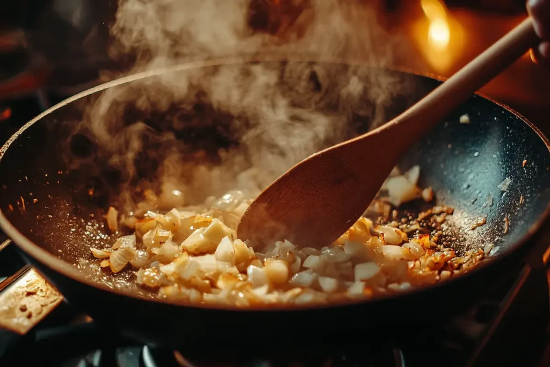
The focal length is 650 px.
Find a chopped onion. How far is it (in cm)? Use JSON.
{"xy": [198, 243], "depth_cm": 33.8}
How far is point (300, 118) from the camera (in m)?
0.42
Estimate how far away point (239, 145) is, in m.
0.42
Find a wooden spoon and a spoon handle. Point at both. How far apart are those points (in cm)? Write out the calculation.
Wooden spoon: at (356, 160), depth ~ 33.9 cm
Spoon handle: at (460, 86), depth ~ 32.8 cm
Offset in the image plane ~ 6.3 cm
Depth offset = 33.9 - 32.8 = 1.1 cm
Distance = sqrt(offset in the image plane**2 + depth offset**2) = sqrt(6.3**2 + 1.1**2) = 6.4 cm
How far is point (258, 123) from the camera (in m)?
0.42
